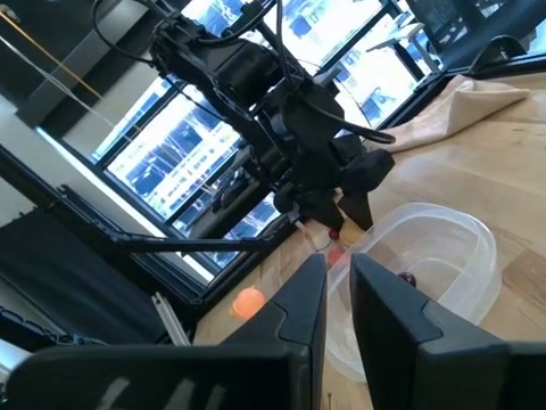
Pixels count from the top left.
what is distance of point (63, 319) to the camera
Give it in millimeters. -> 2429 millimeters.
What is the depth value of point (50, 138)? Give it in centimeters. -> 319.5 centimeters.
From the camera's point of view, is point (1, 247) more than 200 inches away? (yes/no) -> No.
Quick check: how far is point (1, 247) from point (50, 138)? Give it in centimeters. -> 111.0 centimeters.
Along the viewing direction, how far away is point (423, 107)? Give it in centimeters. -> 76.1 centimeters.
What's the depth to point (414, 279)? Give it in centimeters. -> 37.2 centimeters.
